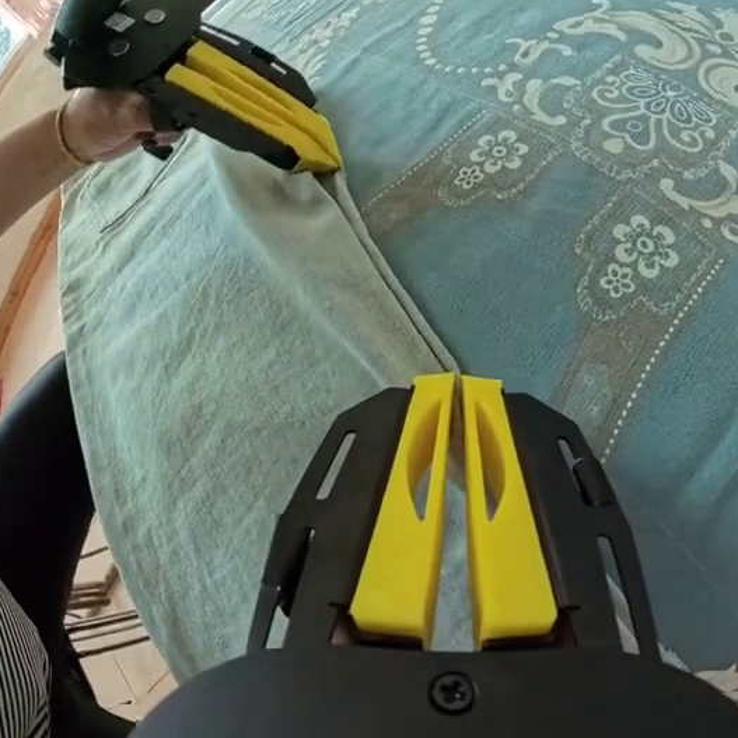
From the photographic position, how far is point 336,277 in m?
0.26

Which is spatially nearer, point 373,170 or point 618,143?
point 618,143

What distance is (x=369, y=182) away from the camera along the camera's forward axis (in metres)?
0.29

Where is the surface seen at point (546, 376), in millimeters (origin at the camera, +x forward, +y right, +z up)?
(193, 93, -3)

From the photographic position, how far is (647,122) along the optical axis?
200 millimetres

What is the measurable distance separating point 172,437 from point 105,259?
0.30 metres

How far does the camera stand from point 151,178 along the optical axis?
1.456 ft

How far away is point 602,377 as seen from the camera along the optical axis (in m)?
0.18

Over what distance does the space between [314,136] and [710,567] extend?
38.1cm

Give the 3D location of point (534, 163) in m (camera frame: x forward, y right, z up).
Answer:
(0.230, 0.106, 0.142)

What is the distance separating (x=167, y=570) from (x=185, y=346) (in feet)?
0.56

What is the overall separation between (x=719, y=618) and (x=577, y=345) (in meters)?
0.17

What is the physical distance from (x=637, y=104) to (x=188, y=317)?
390mm

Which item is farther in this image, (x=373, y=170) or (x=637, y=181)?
(x=373, y=170)

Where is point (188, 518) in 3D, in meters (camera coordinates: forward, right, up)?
(0.257, -0.132, -0.103)

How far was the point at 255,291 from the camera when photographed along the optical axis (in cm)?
28.5

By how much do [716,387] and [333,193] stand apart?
0.29m

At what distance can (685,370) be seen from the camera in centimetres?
15.9

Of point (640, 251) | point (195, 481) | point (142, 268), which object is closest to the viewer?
point (640, 251)

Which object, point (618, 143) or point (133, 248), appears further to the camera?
point (133, 248)

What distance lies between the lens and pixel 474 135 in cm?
25.9

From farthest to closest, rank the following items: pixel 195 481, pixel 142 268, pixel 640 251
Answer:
1. pixel 142 268
2. pixel 195 481
3. pixel 640 251

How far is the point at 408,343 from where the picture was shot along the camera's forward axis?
0.756ft
